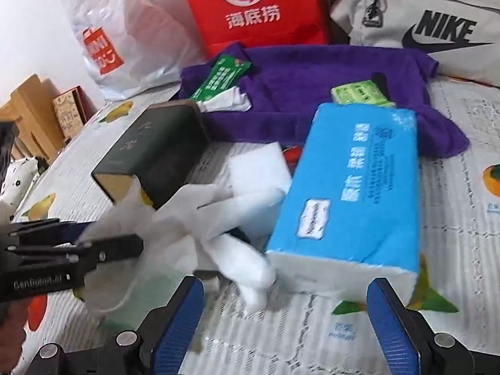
### Tell me if the blue tissue pack would slide into a 50 mm opening without touching the sides. Yes or no?
no

### Checking: how far is the blue tissue pack from my camera right now in millimetres?
160

